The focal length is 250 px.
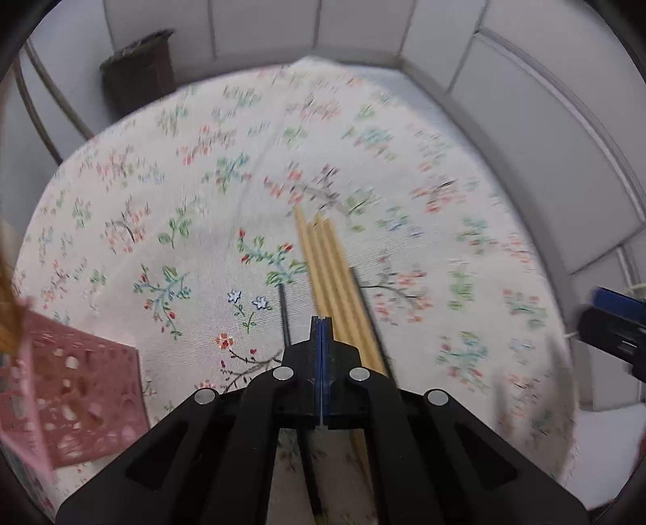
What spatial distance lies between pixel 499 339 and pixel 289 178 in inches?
8.37

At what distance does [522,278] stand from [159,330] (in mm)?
298

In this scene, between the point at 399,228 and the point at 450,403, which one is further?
the point at 399,228

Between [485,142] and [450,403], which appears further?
[485,142]

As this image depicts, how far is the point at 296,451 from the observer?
0.12 m

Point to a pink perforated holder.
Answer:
[69, 387]

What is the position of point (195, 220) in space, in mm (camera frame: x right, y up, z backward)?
(-95, 33, -166)

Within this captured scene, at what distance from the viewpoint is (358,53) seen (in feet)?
2.62

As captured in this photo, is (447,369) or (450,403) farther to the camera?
(447,369)

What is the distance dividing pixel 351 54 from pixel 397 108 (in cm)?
91.4

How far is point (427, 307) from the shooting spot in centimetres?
16.2

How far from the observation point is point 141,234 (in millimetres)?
155

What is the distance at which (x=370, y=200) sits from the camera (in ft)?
0.62

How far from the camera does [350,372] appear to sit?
0.08 meters

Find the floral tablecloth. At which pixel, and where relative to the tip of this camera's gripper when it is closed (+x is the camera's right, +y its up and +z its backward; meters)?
[194,194], offset (-0.103, 0.090, -0.043)

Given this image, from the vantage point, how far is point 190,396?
62mm

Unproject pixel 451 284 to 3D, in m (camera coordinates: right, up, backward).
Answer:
(0.097, -0.015, -0.171)

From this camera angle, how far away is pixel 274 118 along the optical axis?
215 mm

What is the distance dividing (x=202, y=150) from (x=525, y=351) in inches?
13.23

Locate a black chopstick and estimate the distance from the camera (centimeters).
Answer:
(284, 310), 15.4 centimeters
